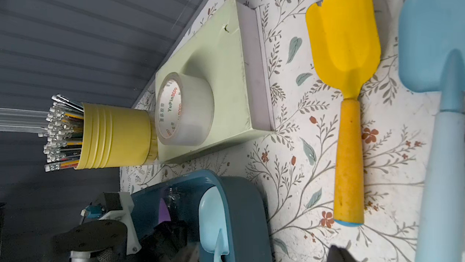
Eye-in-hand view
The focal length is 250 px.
Is it wrong to say the yellow shovel near (341, 26) isn't to the left of the light blue shovel near (461, 12)?

Yes

For a viewer looking at a mirror reflection of this photo, which item sits on the right-hand side, the light blue shovel near (461, 12) or the yellow shovel near (341, 26)?

The yellow shovel

